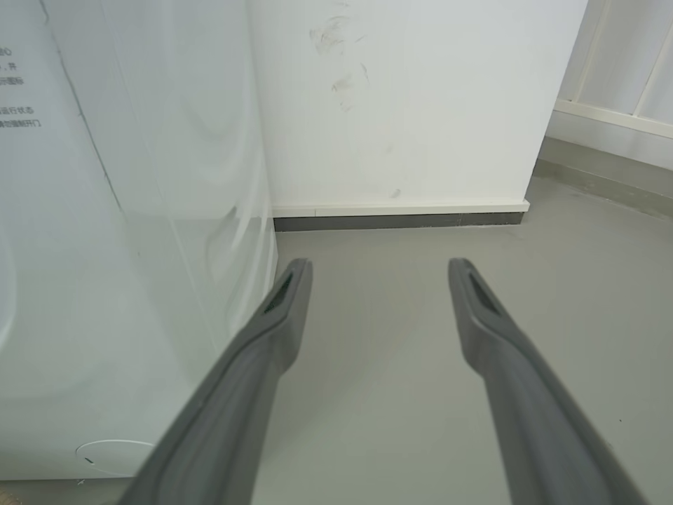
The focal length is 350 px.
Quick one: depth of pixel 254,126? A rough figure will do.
0.67 m
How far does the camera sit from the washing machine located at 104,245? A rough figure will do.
0.23 m
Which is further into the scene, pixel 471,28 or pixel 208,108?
pixel 471,28
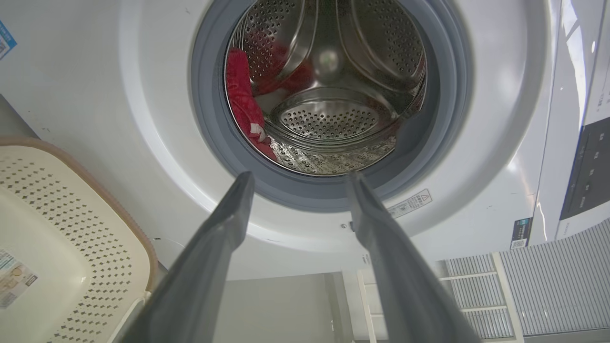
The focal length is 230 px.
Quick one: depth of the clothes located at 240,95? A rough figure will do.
0.52 m
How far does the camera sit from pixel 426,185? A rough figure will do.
0.34 m
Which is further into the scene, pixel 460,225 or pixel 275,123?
pixel 275,123
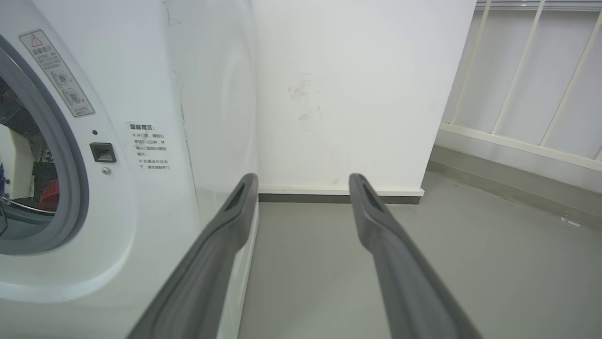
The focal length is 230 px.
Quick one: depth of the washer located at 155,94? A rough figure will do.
0.20 m
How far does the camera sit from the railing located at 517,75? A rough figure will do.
1.10 m
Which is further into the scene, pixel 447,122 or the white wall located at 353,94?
pixel 447,122
